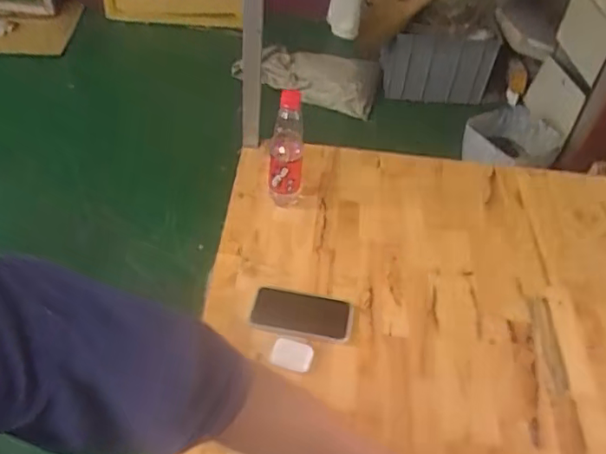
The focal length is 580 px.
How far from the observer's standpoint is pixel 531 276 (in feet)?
3.112

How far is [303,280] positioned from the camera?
89.8cm

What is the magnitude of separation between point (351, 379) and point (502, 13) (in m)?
2.166

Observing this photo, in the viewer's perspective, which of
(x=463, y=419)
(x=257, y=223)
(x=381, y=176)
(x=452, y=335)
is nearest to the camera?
(x=463, y=419)

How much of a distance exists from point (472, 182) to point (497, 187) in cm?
4.5

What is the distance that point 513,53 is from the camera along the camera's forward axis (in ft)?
8.813

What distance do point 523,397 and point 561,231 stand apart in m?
0.366

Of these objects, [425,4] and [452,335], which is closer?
[452,335]

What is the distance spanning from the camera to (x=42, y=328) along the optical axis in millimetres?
303

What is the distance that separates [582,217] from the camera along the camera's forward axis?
105.8cm

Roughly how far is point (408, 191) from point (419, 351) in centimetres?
34.1

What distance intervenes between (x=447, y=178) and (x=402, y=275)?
269 mm

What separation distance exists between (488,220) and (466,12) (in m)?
2.009

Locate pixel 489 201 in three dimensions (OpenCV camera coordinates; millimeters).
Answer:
(338, -46, 1059)

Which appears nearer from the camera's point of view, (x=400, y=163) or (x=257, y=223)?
(x=257, y=223)

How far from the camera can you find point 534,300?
92.2 centimetres

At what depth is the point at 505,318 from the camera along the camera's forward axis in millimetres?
877

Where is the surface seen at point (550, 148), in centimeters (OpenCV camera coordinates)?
(106.9, -34.0, 253.0)

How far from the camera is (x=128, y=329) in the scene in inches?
14.58

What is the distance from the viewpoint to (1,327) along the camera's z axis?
28.5 centimetres

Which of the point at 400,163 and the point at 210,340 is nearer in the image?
the point at 210,340

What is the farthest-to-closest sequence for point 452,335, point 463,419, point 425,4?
point 425,4 > point 452,335 > point 463,419

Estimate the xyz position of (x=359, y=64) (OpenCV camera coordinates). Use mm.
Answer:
(254, -733, 2637)
